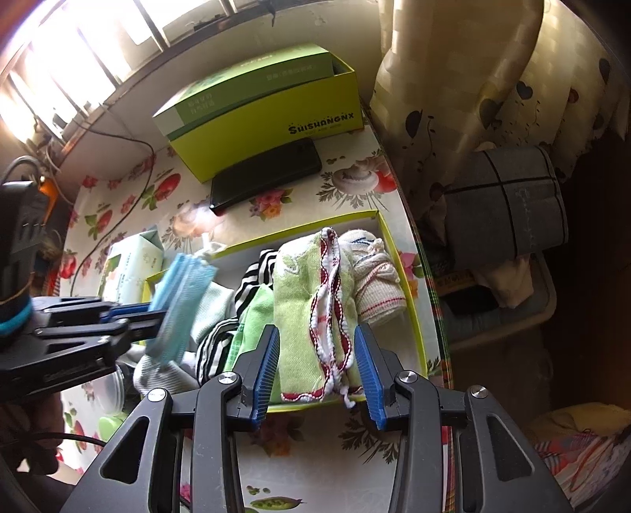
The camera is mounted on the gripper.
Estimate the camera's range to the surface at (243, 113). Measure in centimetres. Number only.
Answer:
26.1
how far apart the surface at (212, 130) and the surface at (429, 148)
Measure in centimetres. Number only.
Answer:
32.5
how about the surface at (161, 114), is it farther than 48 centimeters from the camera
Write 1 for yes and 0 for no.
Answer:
0
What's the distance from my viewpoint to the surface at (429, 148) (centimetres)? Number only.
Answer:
32.1
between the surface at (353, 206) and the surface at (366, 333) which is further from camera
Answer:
surface at (353, 206)
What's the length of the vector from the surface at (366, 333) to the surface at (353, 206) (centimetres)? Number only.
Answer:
18.3
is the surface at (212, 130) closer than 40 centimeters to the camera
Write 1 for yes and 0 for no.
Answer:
1
